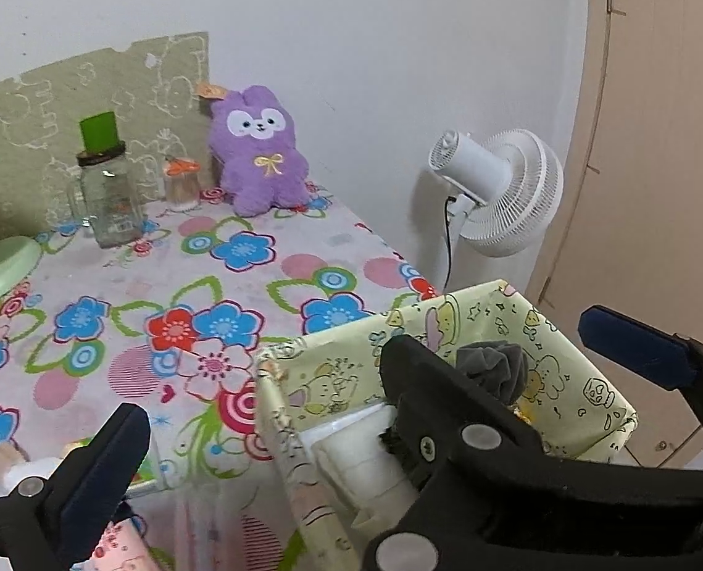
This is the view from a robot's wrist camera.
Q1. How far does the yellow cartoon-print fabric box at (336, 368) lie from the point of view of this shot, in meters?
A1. About 0.235 meters from the camera.

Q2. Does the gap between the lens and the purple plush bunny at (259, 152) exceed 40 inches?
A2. No.

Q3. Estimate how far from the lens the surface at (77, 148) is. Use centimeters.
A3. It's about 47.1 centimeters away.

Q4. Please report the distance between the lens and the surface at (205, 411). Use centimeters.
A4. Close to 27.8 centimeters.

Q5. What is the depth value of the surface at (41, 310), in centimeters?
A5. Roughly 34.7 centimeters from the viewpoint.

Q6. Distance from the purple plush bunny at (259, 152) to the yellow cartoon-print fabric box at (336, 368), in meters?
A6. Approximately 0.399 meters.

